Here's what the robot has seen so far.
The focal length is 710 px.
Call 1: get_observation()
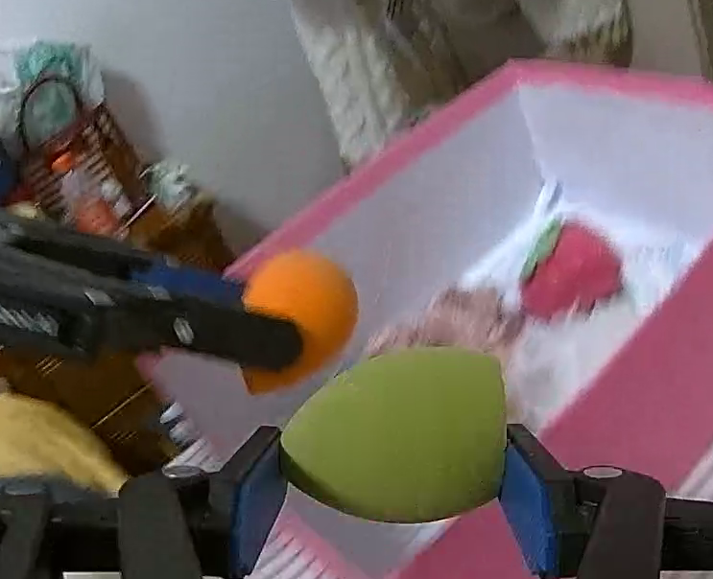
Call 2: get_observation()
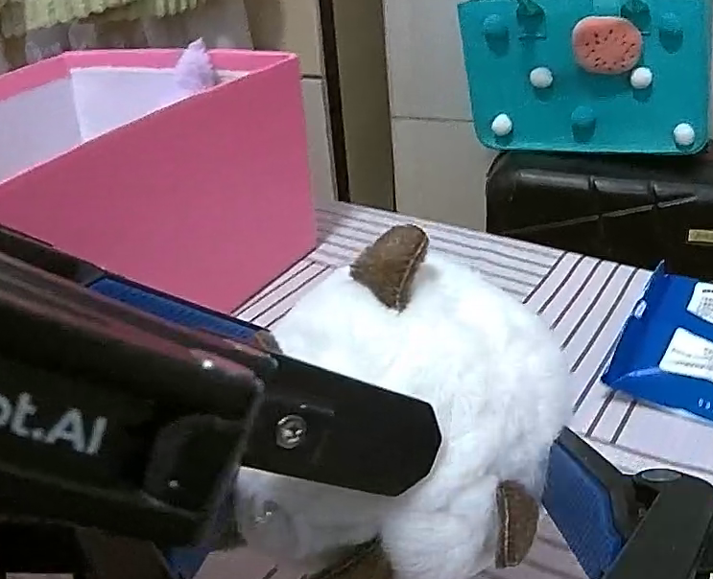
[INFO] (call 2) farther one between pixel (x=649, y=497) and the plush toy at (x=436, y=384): the plush toy at (x=436, y=384)
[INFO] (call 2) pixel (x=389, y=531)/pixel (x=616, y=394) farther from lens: pixel (x=616, y=394)
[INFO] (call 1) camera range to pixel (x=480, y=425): 5.3 inches
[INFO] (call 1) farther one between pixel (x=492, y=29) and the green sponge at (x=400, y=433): pixel (x=492, y=29)
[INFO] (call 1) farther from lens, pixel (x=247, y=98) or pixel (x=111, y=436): pixel (x=247, y=98)
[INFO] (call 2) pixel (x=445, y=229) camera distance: 16.0 inches
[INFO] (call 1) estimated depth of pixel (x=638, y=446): 9.8 inches
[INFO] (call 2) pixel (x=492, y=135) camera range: 34.1 inches
